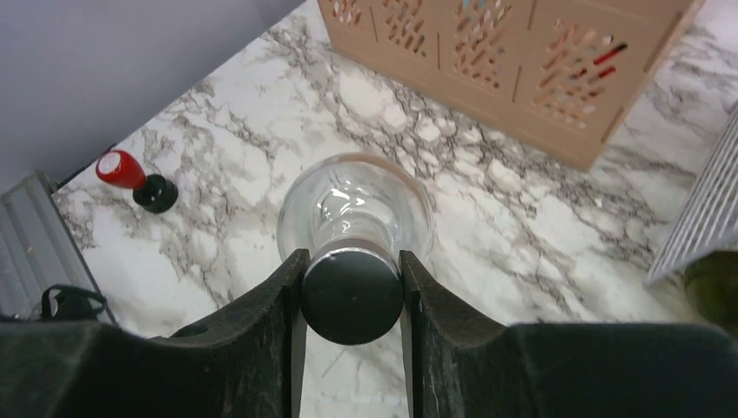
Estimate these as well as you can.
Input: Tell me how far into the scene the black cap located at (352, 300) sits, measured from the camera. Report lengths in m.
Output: 0.113
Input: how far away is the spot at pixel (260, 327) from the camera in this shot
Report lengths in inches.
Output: 3.1
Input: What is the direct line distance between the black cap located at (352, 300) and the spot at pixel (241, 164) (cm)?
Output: 35.0
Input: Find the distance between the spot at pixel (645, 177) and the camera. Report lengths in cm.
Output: 33.3
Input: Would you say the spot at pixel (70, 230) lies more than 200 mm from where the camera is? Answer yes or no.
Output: yes
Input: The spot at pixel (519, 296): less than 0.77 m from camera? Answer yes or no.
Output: yes
